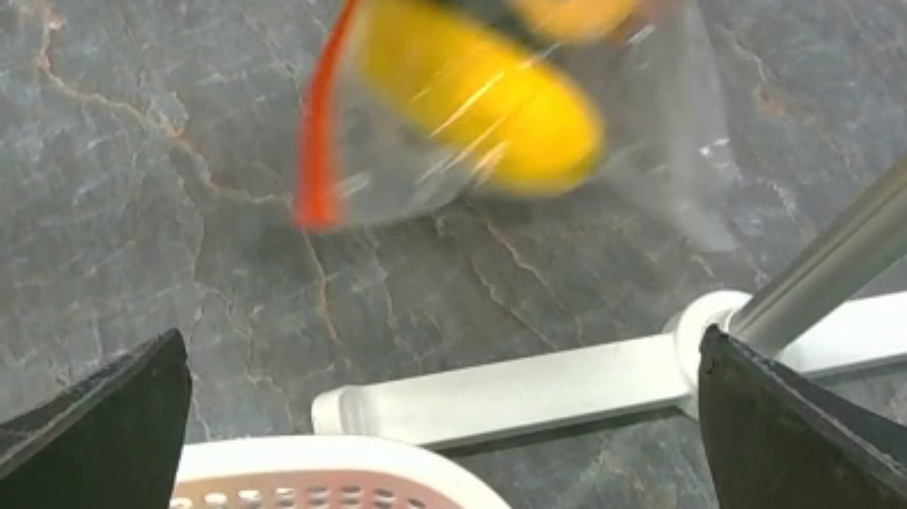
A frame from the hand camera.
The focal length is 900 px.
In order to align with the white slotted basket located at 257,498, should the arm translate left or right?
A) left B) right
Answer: A
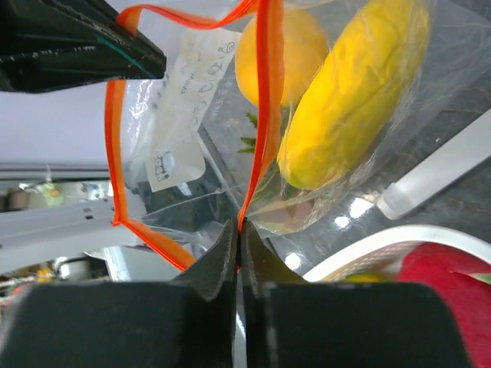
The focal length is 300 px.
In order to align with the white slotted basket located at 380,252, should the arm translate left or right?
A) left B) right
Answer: B
